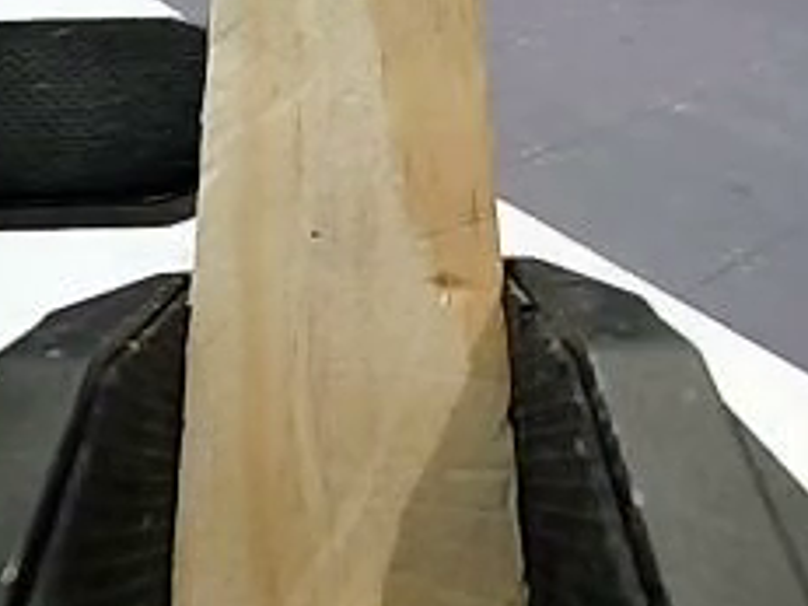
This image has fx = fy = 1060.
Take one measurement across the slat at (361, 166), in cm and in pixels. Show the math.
Physical size ≈ 2.8 cm
Endpoints: (205, 162), (491, 170)
Size in pixels = √((491 − 205)² + (170 − 162)²) = 286 px
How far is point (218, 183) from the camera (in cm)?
10.4
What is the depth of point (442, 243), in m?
0.101
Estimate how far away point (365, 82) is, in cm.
10.9
